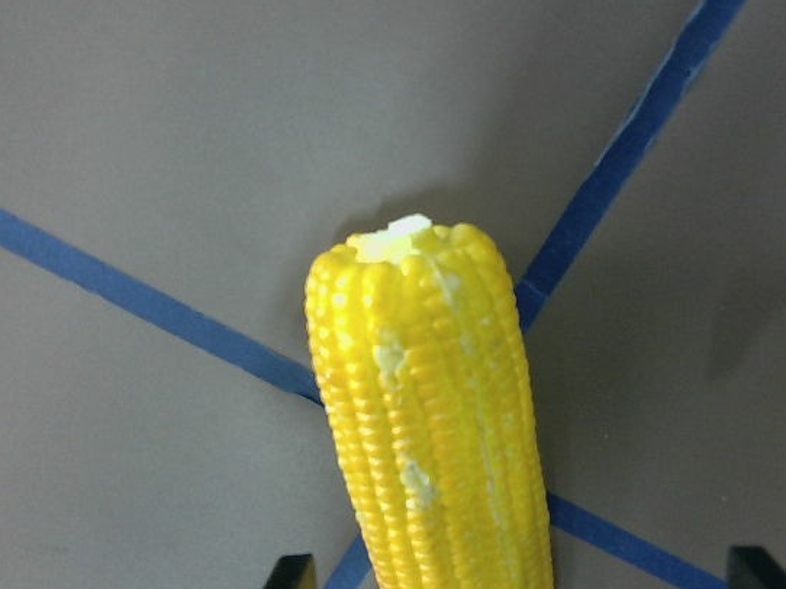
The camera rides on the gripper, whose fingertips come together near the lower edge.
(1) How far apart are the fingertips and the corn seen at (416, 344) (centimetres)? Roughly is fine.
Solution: ~6 cm
